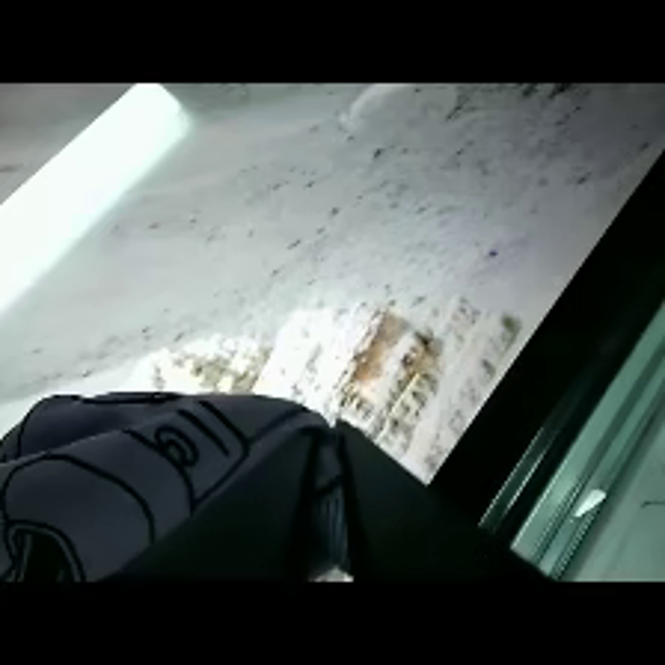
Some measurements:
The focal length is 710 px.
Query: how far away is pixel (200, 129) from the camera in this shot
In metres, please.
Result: 0.421
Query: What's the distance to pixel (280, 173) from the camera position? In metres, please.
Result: 0.427
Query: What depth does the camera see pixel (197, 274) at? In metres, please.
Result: 0.406
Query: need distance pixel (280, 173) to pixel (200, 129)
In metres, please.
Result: 0.054
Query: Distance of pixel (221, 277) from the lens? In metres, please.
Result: 0.409
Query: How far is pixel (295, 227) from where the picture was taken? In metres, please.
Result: 0.423
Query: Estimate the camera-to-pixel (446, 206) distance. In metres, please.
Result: 0.447
